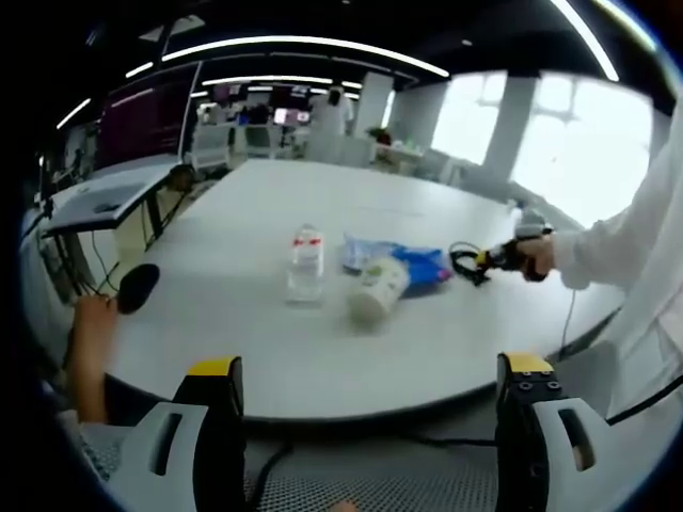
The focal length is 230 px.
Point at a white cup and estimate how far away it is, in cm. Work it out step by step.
Location: (385, 277)
Edges: (360, 320), (396, 260)
Size in pixels = √((396 - 360)² + (320 - 260)²) = 70 px
True size ≈ 10.1 cm
Distance = focal length × true size / size in pixels = 230 × 10.1 / 70 = 33.2 cm
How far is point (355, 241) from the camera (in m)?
0.451
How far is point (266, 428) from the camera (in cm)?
16.2
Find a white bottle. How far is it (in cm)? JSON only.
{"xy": [304, 274], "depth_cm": 33.2}
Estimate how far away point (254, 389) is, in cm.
19.1
